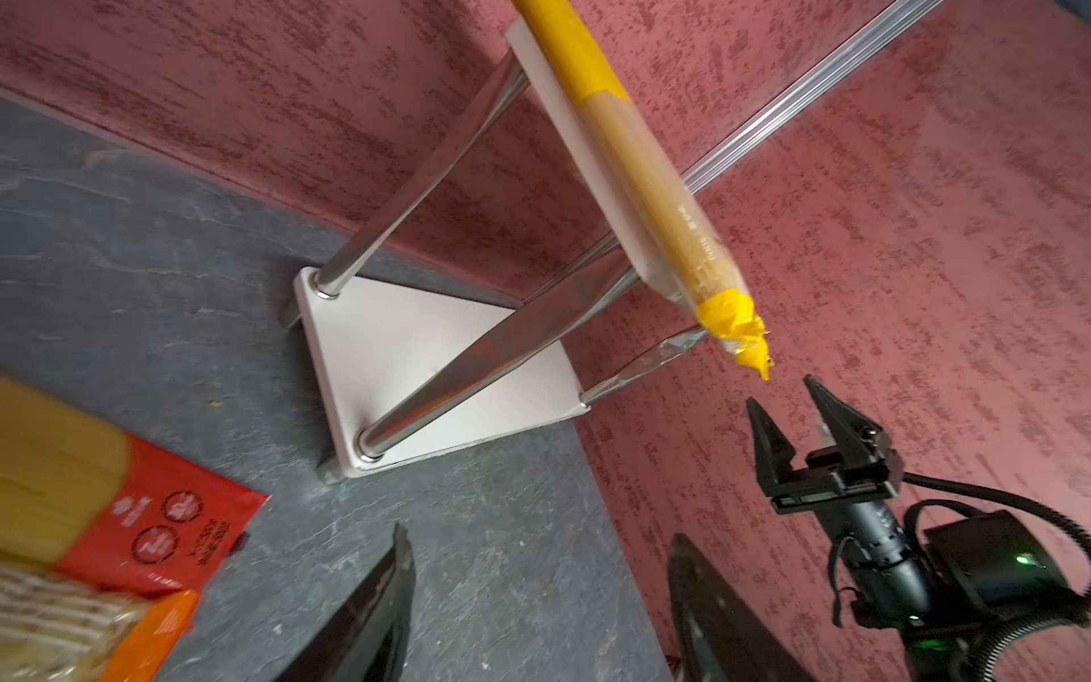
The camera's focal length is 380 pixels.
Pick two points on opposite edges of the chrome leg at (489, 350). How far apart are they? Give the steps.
Real size ≈ 3.2 cm
Edge pixels: (480, 337), (506, 375)
Size in the image = √((506 - 480)² + (375 - 337)²) = 46 px
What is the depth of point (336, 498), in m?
0.36
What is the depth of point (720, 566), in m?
0.68
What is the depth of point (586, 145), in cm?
22.2
